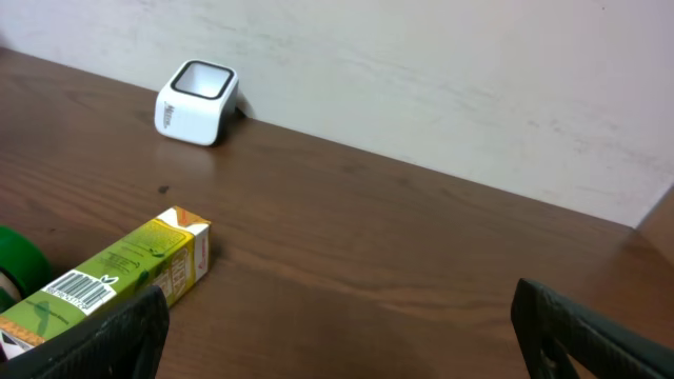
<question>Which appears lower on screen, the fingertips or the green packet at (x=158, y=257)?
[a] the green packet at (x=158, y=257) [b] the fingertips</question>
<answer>b</answer>
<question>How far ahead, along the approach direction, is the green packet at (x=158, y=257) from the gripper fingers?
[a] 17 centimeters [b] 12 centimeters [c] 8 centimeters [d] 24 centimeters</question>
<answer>b</answer>
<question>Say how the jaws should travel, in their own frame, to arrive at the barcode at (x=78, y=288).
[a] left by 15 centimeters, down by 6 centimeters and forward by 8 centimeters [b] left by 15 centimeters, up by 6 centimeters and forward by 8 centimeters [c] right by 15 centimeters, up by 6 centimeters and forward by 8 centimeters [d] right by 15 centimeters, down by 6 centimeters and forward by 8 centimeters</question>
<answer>a</answer>
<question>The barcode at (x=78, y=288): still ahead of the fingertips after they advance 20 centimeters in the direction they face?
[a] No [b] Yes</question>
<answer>a</answer>
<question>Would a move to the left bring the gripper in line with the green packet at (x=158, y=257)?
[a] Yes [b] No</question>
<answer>a</answer>
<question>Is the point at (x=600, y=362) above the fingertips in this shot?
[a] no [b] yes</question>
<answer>a</answer>
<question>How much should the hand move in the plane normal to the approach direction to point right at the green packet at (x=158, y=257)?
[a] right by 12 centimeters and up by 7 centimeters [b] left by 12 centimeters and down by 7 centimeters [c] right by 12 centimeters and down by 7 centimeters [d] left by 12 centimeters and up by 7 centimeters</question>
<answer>b</answer>
